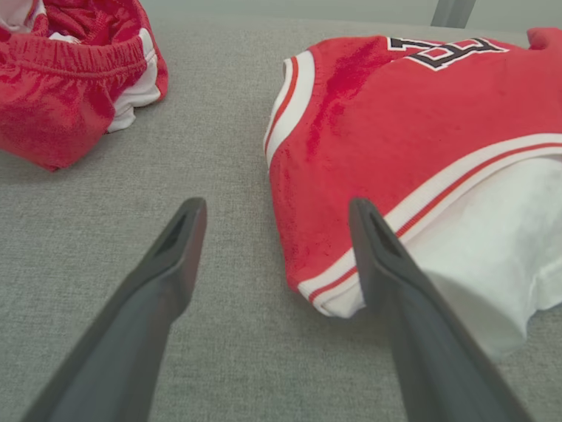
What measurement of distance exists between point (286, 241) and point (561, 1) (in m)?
0.862

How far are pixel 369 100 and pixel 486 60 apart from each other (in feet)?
0.240

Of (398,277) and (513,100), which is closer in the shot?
(398,277)

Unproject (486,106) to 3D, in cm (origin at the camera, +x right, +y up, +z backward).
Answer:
(10.6, 5.4, -18.7)

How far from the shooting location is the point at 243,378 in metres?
0.155

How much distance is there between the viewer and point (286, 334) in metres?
0.166

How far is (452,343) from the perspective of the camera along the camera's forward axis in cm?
6.7

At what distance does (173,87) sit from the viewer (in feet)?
0.921

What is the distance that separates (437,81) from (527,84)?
0.145ft

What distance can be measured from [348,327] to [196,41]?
1.010 ft

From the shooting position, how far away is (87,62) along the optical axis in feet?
0.600

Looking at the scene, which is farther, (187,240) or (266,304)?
(266,304)

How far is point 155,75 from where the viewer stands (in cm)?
24.7

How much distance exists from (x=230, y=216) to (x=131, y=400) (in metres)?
0.139

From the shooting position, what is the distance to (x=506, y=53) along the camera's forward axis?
0.691 ft

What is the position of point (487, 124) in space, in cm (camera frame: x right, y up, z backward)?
(10.4, 4.4, -18.5)

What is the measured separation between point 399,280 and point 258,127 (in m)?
0.190

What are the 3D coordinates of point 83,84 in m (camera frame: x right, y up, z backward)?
(-0.108, 0.069, -0.186)

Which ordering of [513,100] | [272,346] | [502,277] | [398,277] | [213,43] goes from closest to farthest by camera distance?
[398,277] < [502,277] < [272,346] < [513,100] < [213,43]

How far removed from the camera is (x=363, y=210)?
101mm

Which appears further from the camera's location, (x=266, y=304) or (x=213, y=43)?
(x=213, y=43)

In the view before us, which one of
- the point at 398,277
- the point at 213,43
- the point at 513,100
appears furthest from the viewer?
the point at 213,43

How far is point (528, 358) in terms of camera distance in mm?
169
